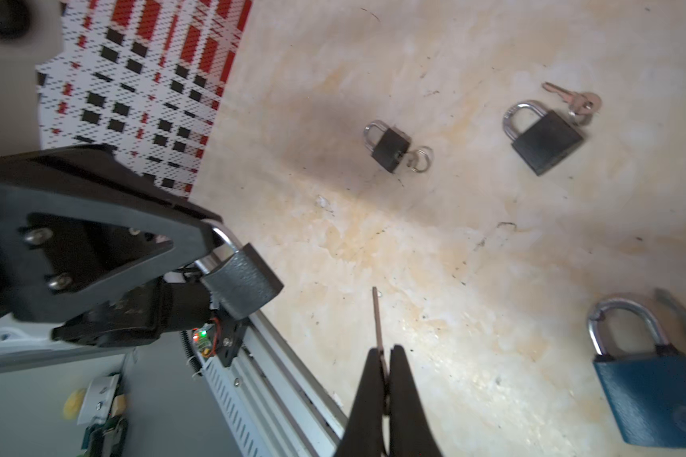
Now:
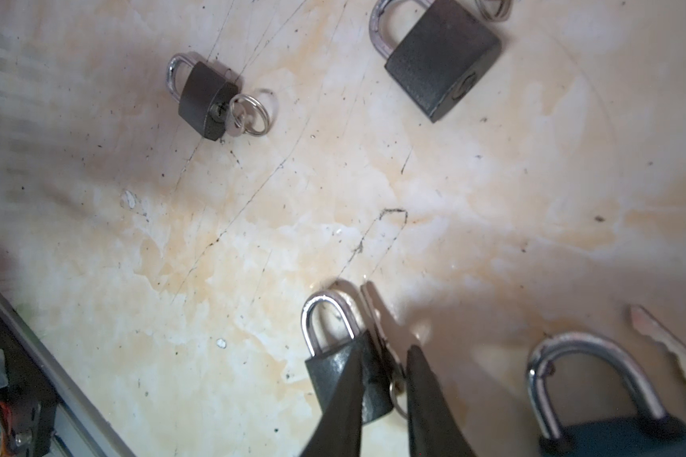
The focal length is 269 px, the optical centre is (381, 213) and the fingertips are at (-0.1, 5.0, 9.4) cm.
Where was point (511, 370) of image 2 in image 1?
[577, 321]
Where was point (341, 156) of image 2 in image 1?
[474, 189]
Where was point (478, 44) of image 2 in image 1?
[570, 139]
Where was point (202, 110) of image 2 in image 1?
[389, 155]
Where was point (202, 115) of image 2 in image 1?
[388, 158]
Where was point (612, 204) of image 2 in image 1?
[648, 231]
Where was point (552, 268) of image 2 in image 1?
[608, 264]
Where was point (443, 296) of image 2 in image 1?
[536, 275]
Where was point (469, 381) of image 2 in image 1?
[550, 326]
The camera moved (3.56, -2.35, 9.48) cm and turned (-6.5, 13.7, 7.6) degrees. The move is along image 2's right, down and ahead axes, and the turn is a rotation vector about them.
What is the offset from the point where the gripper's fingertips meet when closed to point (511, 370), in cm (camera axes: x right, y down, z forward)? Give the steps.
In image 1: (577, 321)
Lens distortion: small
Corrected for the turn = (577, 321) rotated by (6.5, -13.7, -7.6) degrees = (496, 257)
Shift in y = 257 - 370 = -113 px
Pixels from centre = 257 - 213 = 44 px
Depth = (focal length · move down - pixels from centre · move ahead) / shift = (269 · (-2.35) - 44 · 9.48) / (-113) = (-632.15 - 417.12) / (-113) = -1049.27 / (-113) = 9.3 cm
Right of the camera ≈ 4.5 cm
Down from the camera ≈ 5.1 cm
From the fingertips = (right, down, depth) - fingertips = (4.5, 5.1, 9.3) - (-0.1, 5.0, 9.4) = (4.6, 0.1, -0.1) cm
Between the fingers? maybe
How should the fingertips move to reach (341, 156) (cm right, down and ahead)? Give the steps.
In image 1: (474, 189)
Lens distortion: small
Corrected for the turn = (474, 189) rotated by (6.5, -13.7, -7.6) degrees = (402, 152)
Shift in x = 402 - 341 = 61 px
Pixels from centre = 402 - 381 = 21 px
Depth = (focal length · move right - pixels from centre · move ahead) / shift = (269 · 3.56 - 21 · 9.48) / 61 = (957.64 - 199.08) / 61 = 758.56 / 61 = 12.4 cm
Right of the camera = (x - centre x) · depth / focal length = (341 - 381) · 12.4 / 269 = -1.8 cm
Down from the camera = (y - centre y) · depth / focal length = (156 - 213) · 12.4 / 269 = -2.6 cm
From the fingertips = (right, down, depth) - fingertips = (-1.8, -2.6, 12.4) - (-0.1, 5.0, 9.4) = (-1.7, -7.6, 3.0) cm
Between the fingers? no
